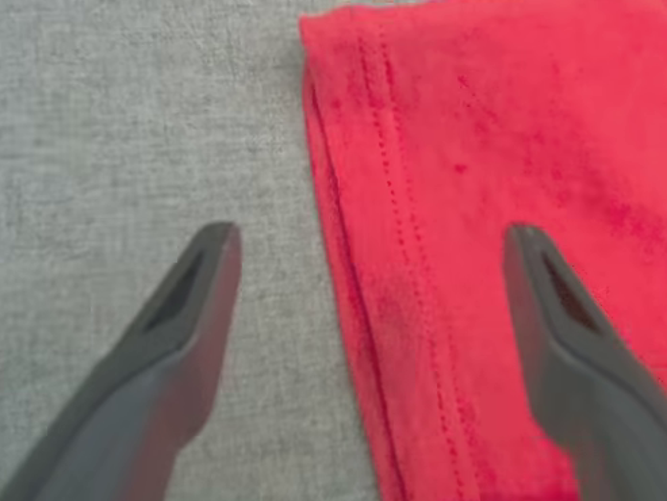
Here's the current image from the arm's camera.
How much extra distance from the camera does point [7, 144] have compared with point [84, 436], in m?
about 0.064m
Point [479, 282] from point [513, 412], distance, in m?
about 0.030m
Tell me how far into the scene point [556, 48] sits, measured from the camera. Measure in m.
about 0.156m
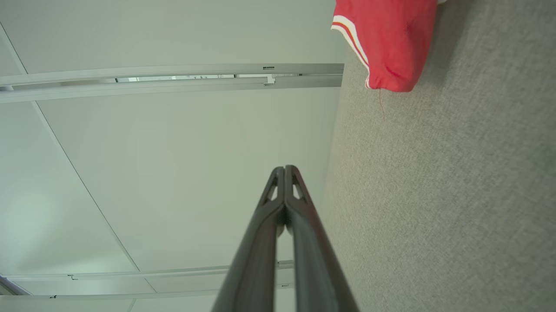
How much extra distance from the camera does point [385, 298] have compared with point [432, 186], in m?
about 0.077m
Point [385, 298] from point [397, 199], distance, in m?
about 0.128m
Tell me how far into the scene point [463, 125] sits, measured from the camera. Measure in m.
about 0.141m
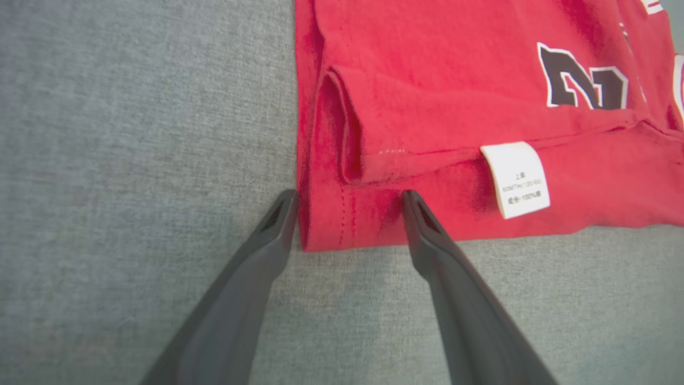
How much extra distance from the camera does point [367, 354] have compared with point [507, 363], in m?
about 0.050m
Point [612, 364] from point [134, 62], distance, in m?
about 0.306m
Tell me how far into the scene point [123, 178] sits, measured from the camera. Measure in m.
about 0.078m
